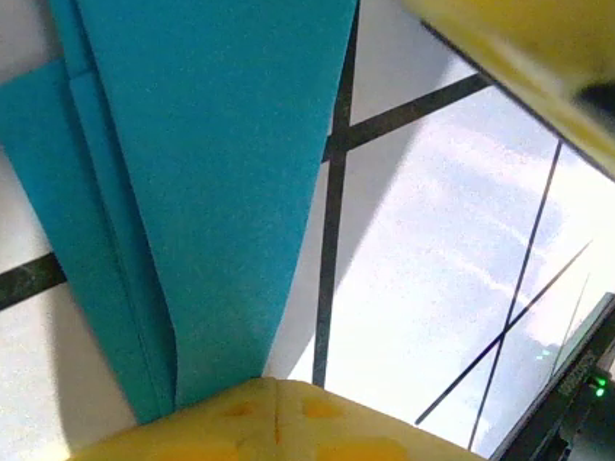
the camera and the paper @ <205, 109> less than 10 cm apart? Yes
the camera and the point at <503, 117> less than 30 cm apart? Yes
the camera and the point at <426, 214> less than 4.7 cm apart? No
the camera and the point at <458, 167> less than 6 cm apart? No
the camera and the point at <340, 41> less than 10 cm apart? Yes
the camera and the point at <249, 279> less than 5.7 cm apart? No
